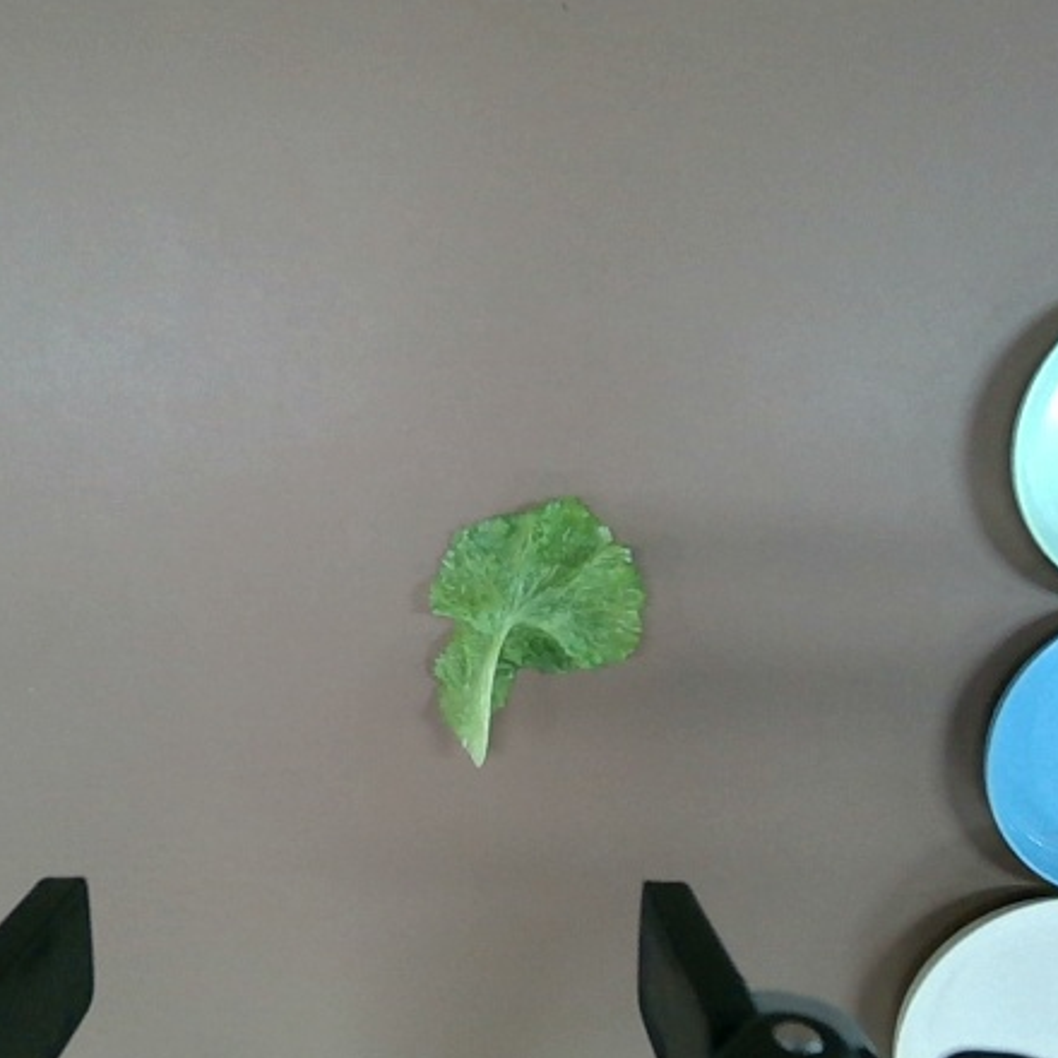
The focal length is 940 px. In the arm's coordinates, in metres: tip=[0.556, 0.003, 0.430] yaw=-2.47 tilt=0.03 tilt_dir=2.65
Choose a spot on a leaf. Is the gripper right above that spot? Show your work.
Leaf: at (537, 585)
Spot straight below the gripper: (398, 598)
Error right in the picture ≈ 0.086 m
Error up in the picture ≈ 0.009 m
Picture right, in the arm's axes = (cos(yaw), sin(yaw)) = (cos(-2.47), sin(-2.47)) = (-0.783, -0.622)
Picture up, in the arm's axes = (-sin(yaw), cos(yaw)) = (0.622, -0.783)
Move = error right · picture right + error up · picture up = 0.086 · (-0.783, -0.622) + 0.009 · (0.622, -0.783) = (-0.062, -0.061) m
New position = tip + move = (0.556, 0.003) + (-0.062, -0.061) = (0.494, -0.058) m
Length of the move = √((-0.062)² + (-0.061)²) = 0.087 m
Lined up (within 0.02 m)? 0.087 ≥ 0.02, so no
